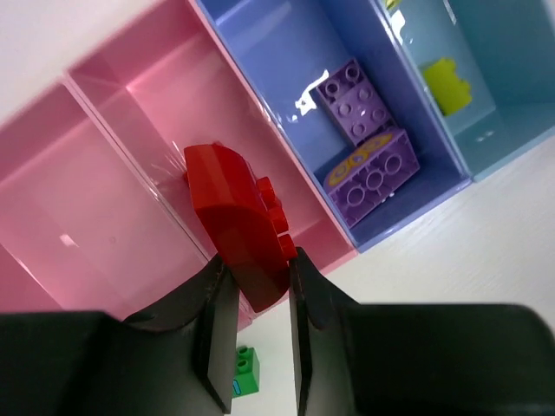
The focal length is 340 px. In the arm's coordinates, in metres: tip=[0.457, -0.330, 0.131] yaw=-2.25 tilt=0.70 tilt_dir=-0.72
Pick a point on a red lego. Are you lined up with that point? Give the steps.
Red lego: at (247, 234)
Going straight down, the gripper lands at: (265, 250)
Offset right in the picture: about -0.005 m
Offset up in the picture: about 0.018 m
Picture right, in the arm's axes = (cos(yaw), sin(yaw)) = (cos(-2.25), sin(-2.25)) = (-0.628, -0.778)
Picture up, in the arm's axes = (-sin(yaw), cos(yaw)) = (0.778, -0.628)
Move = offset right * picture right + offset up * picture up = -0.005 * (-0.628, -0.778) + 0.018 * (0.778, -0.628) = (0.017, -0.007) m
Target = tip + move = (0.457, -0.330) + (0.017, -0.007) = (0.474, -0.337) m
Length of the move = sqrt(0.017^2 + (-0.007)^2) = 0.018 m
Lined up (within 0.02 m)? 0.018 < 0.02, so yes
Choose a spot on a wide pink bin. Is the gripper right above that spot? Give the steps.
Wide pink bin: at (69, 199)
Going straight down, the gripper lands at: (265, 250)
Offset right in the picture: about -0.146 m
Offset up in the picture: about 0.008 m
Picture right, in the arm's axes = (cos(yaw), sin(yaw)) = (cos(-2.25), sin(-2.25)) = (-0.628, -0.778)
Picture up, in the arm's axes = (-sin(yaw), cos(yaw)) = (0.778, -0.628)
Move = offset right * picture right + offset up * picture up = -0.146 * (-0.628, -0.778) + 0.008 * (0.778, -0.628) = (0.098, 0.109) m
Target = tip + move = (0.457, -0.330) + (0.098, 0.109) = (0.555, -0.221) m
Length of the move = sqrt(0.098^2 + 0.109^2) = 0.147 m
Lined up (within 0.02 m)? 0.147 >= 0.02, so no
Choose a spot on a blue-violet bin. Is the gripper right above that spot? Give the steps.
Blue-violet bin: at (269, 43)
Going straight down, the gripper lands at: (265, 250)
Offset right in the picture: about 0.003 m
Offset up in the picture: about 0.114 m
Picture right, in the arm's axes = (cos(yaw), sin(yaw)) = (cos(-2.25), sin(-2.25)) = (-0.628, -0.778)
Picture up, in the arm's axes = (-sin(yaw), cos(yaw)) = (0.778, -0.628)
Move = offset right * picture right + offset up * picture up = 0.003 * (-0.628, -0.778) + 0.114 * (0.778, -0.628) = (0.087, -0.074) m
Target = tip + move = (0.457, -0.330) + (0.087, -0.074) = (0.544, -0.404) m
Length of the move = sqrt(0.087^2 + (-0.074)^2) = 0.114 m
Lined up (within 0.02 m)? 0.114 >= 0.02, so no
